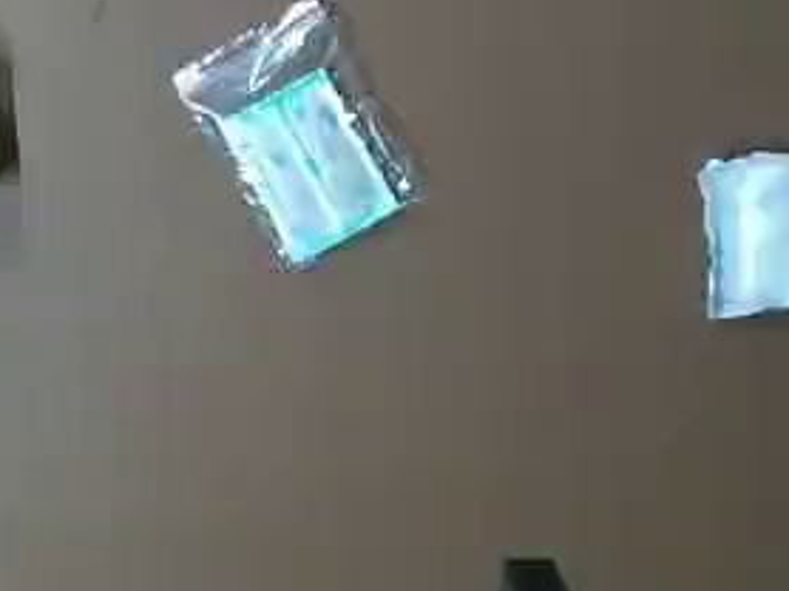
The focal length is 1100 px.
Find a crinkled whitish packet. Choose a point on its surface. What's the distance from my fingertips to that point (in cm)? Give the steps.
Where the fingertips would meet: at (190, 572), depth ≈ 15.6 cm
Crinkled whitish packet: at (282, 98), depth ≈ 59.9 cm
Forward = object depth - fingertip depth = 59.9 - 15.6 = 44.3 cm
Right of the fingertips ≈ 2.6 cm
Down from the fingertips ≈ -10.3 cm
Distance = √(forward² + right² + down²) = √(44.3² + 2.6² + (-10.3)²) = 45.6 cm
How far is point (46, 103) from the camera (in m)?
0.606
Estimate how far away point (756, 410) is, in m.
0.616
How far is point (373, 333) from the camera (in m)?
0.619
